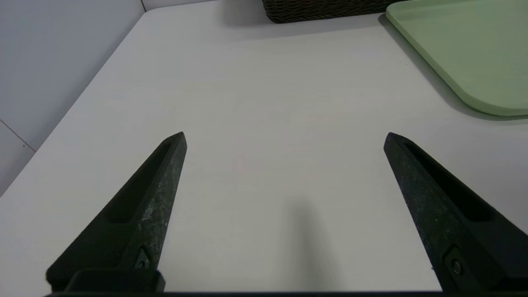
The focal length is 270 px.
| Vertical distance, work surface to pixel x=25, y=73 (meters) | 0.057 |
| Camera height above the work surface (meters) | 0.179 |
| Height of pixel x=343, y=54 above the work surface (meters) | 0.000 |
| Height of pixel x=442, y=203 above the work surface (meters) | 0.104 |
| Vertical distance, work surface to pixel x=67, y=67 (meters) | 0.031 |
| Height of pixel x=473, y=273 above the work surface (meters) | 0.102 |
